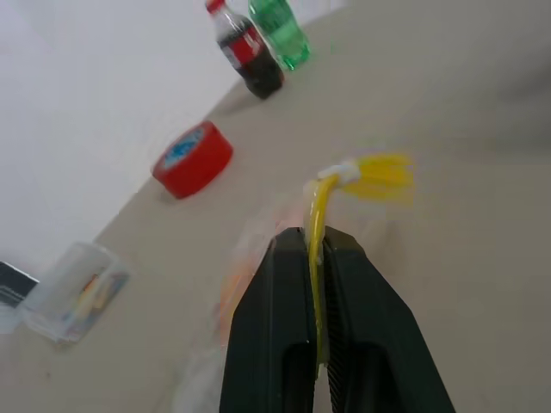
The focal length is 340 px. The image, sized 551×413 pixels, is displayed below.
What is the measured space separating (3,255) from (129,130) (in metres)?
0.348

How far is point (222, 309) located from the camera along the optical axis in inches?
10.10

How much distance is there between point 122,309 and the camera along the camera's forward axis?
0.356 m

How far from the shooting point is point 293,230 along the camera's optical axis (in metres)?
0.088

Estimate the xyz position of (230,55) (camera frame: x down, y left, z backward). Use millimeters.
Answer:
(-232, 68, -506)

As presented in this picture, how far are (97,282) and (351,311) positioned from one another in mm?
386

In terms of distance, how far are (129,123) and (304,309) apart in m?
0.778

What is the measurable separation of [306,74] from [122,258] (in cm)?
37.8

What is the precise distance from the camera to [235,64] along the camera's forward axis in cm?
51.5

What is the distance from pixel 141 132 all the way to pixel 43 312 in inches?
18.11

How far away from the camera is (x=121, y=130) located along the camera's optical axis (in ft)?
2.401

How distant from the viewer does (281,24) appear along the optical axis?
0.528 metres

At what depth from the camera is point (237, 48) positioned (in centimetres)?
49.4

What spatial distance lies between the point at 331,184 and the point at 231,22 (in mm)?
475

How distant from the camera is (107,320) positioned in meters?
0.359

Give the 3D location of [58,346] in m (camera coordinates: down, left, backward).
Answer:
(0.154, 0.245, -0.380)

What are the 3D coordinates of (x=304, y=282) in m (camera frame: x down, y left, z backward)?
(0.015, -0.006, -0.070)

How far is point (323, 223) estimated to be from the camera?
0.087m
